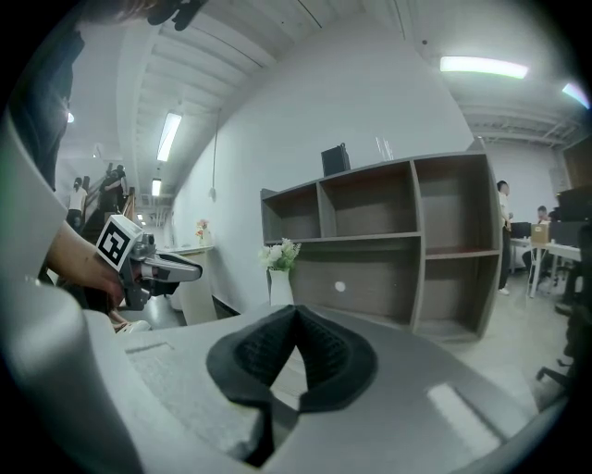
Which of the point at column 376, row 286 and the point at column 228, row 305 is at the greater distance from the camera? The point at column 228, row 305.
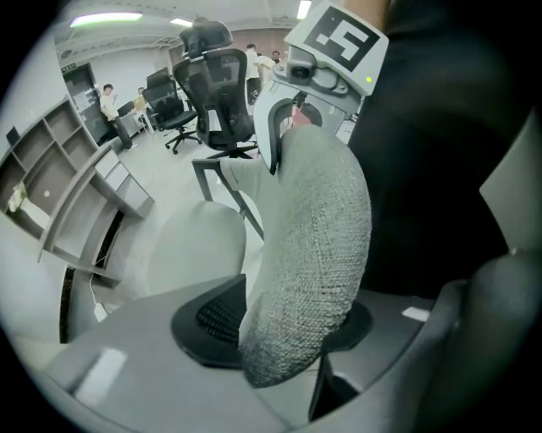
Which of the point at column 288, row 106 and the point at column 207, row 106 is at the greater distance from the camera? The point at column 207, row 106.
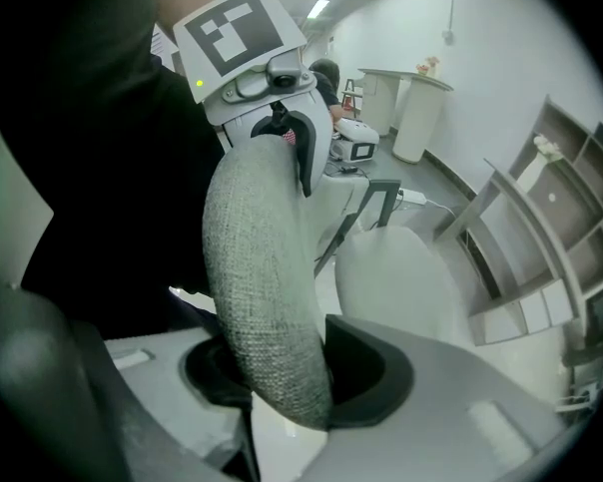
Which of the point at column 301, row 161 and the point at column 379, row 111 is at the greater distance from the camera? The point at column 379, row 111.
